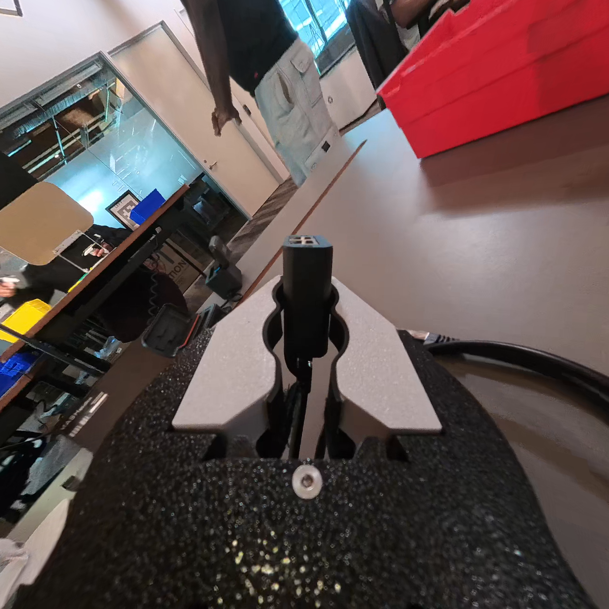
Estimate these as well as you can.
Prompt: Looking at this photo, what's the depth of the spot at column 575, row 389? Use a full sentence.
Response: The spot at column 575, row 389 has a depth from the camera of 4.6 inches.

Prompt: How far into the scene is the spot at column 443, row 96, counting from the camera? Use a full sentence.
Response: From the lens, the spot at column 443, row 96 is about 10.9 inches away.

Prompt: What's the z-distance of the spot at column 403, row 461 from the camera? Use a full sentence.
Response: In this image, the depth of the spot at column 403, row 461 is roughly 2.3 inches.

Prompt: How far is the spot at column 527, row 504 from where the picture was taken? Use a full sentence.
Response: The distance between the lens and the spot at column 527, row 504 is 2.0 inches.

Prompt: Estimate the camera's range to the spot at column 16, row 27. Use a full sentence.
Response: The camera's distance to the spot at column 16, row 27 comes out to 98.2 inches.

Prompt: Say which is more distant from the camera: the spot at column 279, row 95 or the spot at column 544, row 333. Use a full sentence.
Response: Of the spot at column 279, row 95 and the spot at column 544, row 333, the camera is farther from the spot at column 279, row 95.

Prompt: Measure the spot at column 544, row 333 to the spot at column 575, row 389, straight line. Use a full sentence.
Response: The distance separating the spot at column 544, row 333 and the spot at column 575, row 389 is roughly 1.3 inches.

